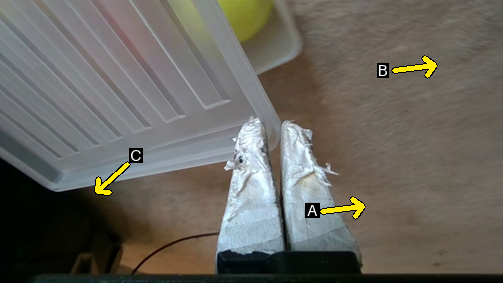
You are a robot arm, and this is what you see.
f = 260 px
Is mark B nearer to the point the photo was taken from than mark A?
Yes
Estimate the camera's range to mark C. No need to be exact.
53 cm
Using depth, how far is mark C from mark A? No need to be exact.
52 cm
